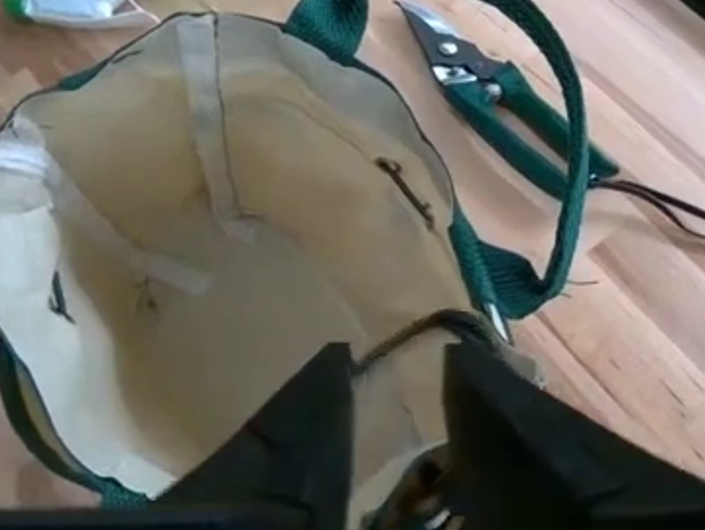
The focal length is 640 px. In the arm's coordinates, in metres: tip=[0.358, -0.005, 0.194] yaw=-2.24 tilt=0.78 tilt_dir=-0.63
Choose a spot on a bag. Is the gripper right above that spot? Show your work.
Bag: pixel (209, 225)
Going straight down, the gripper lands at: (385, 479)
Offset right in the picture ≈ -0.081 m
Offset up in the picture ≈ 0.108 m
Picture right, in the arm's axes = (cos(yaw), sin(yaw)) = (cos(-2.24), sin(-2.24)) = (-0.620, -0.784)
Picture up, in the arm's axes = (-sin(yaw), cos(yaw)) = (0.784, -0.620)
Move = offset right · picture right + offset up · picture up = -0.081 · (-0.620, -0.784) + 0.108 · (0.784, -0.620) = (0.135, -0.003) m
New position = tip + move = (0.358, -0.005) + (0.135, -0.003) = (0.493, -0.008) m
Distance to move = √(0.135² + (-0.003)²) = 0.135 m
Lined up (within 0.02 m)? 0.135 ≥ 0.02, so no
